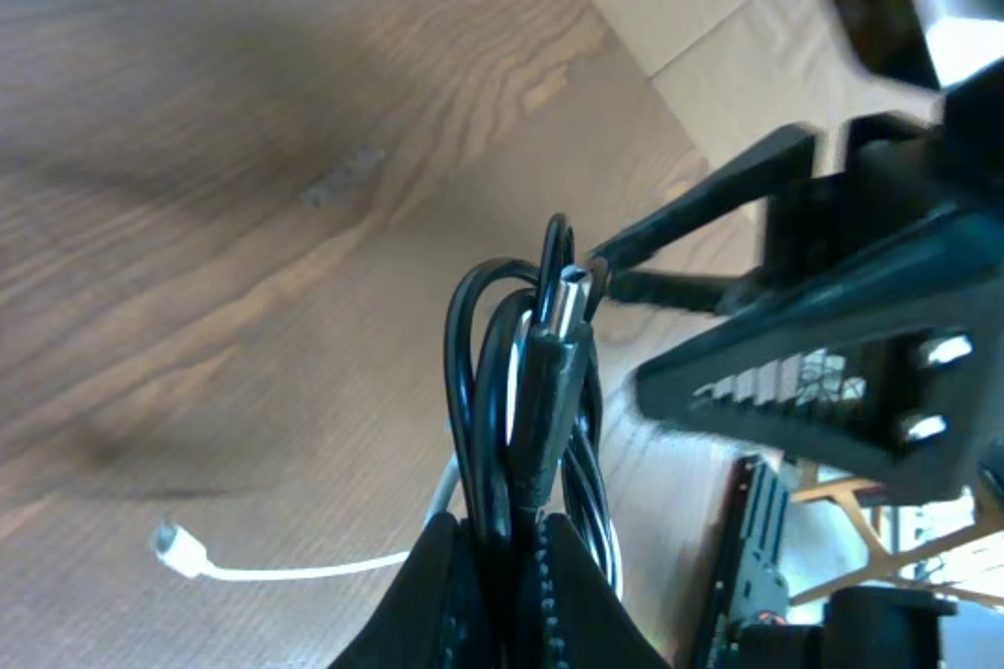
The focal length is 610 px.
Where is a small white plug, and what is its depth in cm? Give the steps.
Location: (179, 549)
Opposite edges: (155, 531), (206, 571)
Size in pixels = √((206 − 155)² + (571 − 531)²) = 65 px
True size ≈ 2.9 cm
Distance = focal length × true size ÷ size in pixels = 610 × 2.9 ÷ 65 = 27.2 cm
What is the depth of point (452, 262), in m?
0.44
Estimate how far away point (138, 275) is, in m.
0.30
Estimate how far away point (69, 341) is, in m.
0.27
